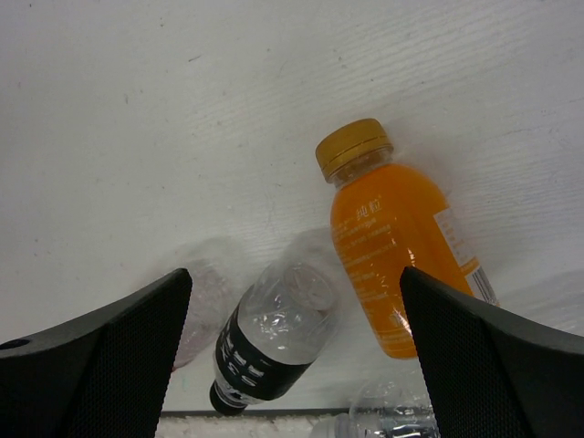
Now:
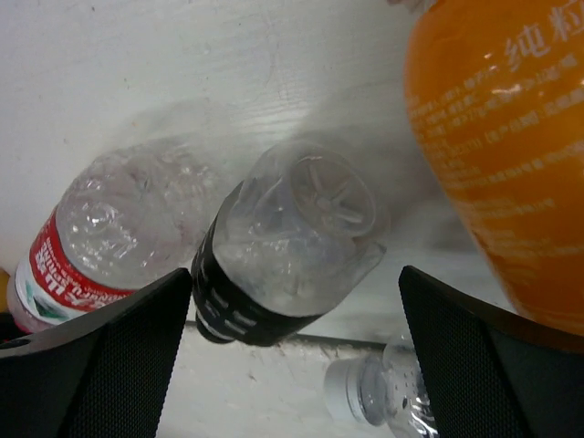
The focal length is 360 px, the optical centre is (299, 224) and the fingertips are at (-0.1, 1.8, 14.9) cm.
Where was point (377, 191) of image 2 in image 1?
[332, 287]
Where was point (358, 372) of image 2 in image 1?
[334, 427]
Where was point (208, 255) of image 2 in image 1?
[233, 329]
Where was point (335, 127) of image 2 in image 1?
[306, 251]
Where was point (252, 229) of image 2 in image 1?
[264, 308]
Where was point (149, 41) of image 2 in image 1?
[195, 204]
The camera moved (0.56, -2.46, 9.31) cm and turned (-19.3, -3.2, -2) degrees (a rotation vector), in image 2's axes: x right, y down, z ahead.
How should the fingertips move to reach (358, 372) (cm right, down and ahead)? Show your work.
In image 1: (334, 427)
Lens distortion: small
Without the rotation = (334, 427) rotated by (19.3, 3.2, 2) degrees = (345, 290)
Disparity in y = 290 - 372 = -82 px
Pixels from centre = 290 - 224 = 66 px
Depth = (focal length × move down - pixels from centre × move ahead) / disparity = (360 × (-2.46) - 66 × 9.31) / (-82) = (-885.6 - 614.46) / (-82) = -1500.06 / (-82) = 18.3 cm
Right of the camera = (x - centre x) × depth / focal length = (358 - 299) × 18.3 / 360 = 3.0 cm
Down from the camera = (y - centre y) × depth / focal length = (372 - 224) × 18.3 / 360 = 7.5 cm
Offset = (right, down, depth) - fingertips = (3.0, 7.5, 18.3) - (-0.1, 1.8, 14.9) = (3.1, 5.7, 3.4) cm
Is that point where the fingertips would close? no
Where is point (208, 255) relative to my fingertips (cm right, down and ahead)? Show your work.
In image 1: (233, 329)
Lens distortion: small
Without the rotation = (233, 329) rotated by (19.3, 3.2, 2) degrees = (254, 203)
Disparity in y = 203 - 255 = -52 px
Pixels from centre = 203 - 224 = -21 px
Depth = (focal length × move down - pixels from centre × move ahead) / disparity = (360 × (-2.46) - (-21) × 9.31) / (-52) = (-885.6 - (-195.51)) / (-52) = -690.09 / (-52) = 13.3 cm
Right of the camera = (x - centre x) × depth / focal length = (208 - 299) × 13.3 / 360 = -3.4 cm
Down from the camera = (y - centre y) × depth / focal length = (255 - 224) × 13.3 / 360 = 1.1 cm
Offset = (right, down, depth) - fingertips = (-3.4, 1.1, 13.3) - (-0.1, 1.8, 14.9) = (-3.3, -0.7, -1.6) cm
Is that point where the fingertips would close? maybe
